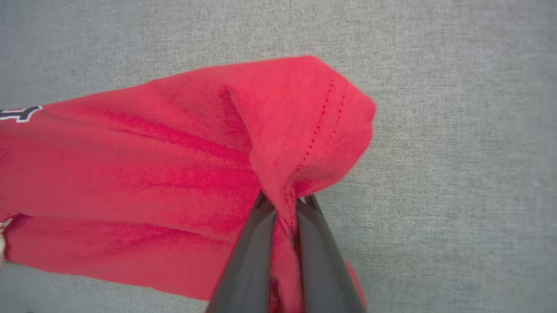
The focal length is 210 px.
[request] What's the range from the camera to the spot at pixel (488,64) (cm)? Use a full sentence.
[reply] From the lens, the spot at pixel (488,64) is about 10.9 centimeters away.
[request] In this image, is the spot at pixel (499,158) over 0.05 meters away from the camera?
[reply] yes
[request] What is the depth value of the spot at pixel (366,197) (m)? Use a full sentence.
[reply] The camera sees the spot at pixel (366,197) at a depth of 0.118 meters.
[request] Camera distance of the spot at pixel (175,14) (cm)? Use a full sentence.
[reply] The camera sees the spot at pixel (175,14) at a depth of 14.2 centimeters.
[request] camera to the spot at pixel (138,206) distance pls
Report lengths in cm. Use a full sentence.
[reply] From the viewpoint of this photo, the spot at pixel (138,206) is 13.1 centimeters away.
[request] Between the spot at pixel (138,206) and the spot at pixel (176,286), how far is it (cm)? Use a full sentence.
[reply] The distance from the spot at pixel (176,286) to the spot at pixel (138,206) is 5.4 centimeters.
